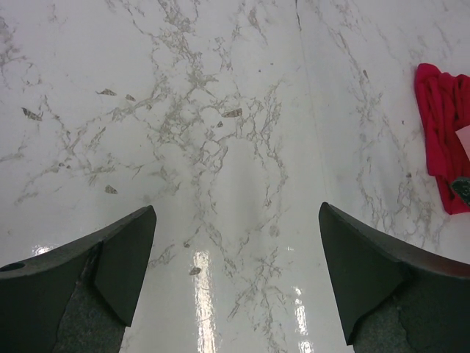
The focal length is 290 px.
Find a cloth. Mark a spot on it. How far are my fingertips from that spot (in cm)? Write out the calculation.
Where the fingertips would meet: at (235, 213), depth ≈ 14.9 cm
Cloth: at (443, 93), depth ≈ 43.2 cm
Forward = object depth - fingertip depth = 43.2 - 14.9 = 28.3 cm
Right of the fingertips ≈ 31.1 cm
Down from the fingertips ≈ -14.6 cm
Distance = √(forward² + right² + down²) = √(28.3² + 31.1² + (-14.6)²) = 44.5 cm
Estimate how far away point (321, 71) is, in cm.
38.9
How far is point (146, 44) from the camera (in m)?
0.292
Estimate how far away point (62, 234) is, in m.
0.227
